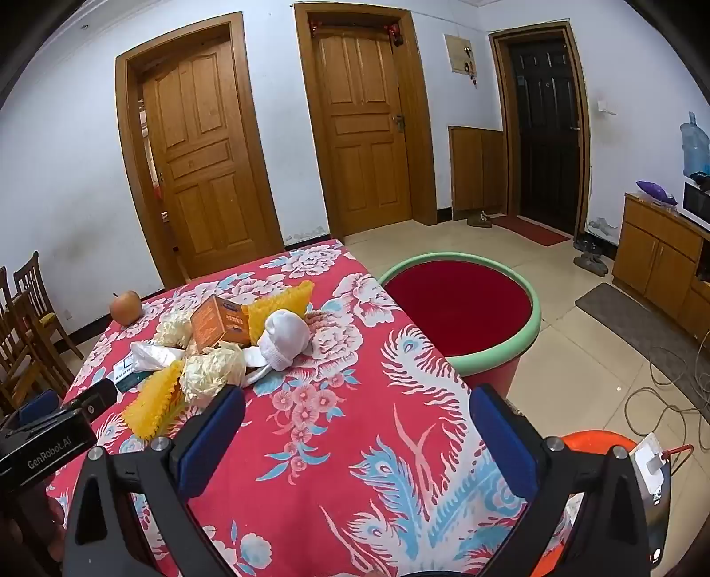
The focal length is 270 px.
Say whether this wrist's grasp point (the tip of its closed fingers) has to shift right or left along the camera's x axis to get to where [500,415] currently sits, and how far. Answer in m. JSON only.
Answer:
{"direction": "right", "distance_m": 0.050}

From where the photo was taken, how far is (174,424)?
0.656ft

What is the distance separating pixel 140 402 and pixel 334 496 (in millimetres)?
214

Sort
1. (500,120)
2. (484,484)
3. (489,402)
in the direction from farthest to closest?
(500,120) → (484,484) → (489,402)

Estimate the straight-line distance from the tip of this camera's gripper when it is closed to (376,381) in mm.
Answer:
106

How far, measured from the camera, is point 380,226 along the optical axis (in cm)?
238.9

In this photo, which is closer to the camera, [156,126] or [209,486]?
[209,486]

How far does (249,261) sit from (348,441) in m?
2.126

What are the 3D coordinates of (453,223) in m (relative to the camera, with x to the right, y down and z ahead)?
(0.876, -0.768, 2.266)

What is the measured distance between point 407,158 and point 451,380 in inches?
95.38

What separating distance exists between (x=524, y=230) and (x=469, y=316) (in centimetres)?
212.5

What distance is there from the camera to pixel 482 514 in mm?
119

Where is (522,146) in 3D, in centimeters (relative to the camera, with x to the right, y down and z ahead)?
(166.5, -163.0, 199.8)

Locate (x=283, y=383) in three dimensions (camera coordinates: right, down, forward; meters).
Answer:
(-0.068, 0.070, 0.242)

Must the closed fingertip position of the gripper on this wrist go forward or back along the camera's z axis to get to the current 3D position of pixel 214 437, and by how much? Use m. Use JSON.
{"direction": "back", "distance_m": 0.054}

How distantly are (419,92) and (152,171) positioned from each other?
2232 millimetres

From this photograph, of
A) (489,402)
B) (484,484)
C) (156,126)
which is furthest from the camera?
(156,126)

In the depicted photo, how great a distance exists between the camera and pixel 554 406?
674mm

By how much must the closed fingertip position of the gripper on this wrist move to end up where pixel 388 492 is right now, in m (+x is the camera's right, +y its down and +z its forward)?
(0.019, 0.082, 0.017)

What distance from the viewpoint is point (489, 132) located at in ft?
6.366

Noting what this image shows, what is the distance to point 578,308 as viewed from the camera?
104.4 centimetres

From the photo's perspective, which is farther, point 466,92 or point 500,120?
point 500,120

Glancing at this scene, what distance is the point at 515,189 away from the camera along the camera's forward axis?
226.0 centimetres

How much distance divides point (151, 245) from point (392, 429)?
80.35 inches

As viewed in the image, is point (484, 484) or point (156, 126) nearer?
point (484, 484)

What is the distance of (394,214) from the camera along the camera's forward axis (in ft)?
7.801

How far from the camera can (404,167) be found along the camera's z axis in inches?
86.69
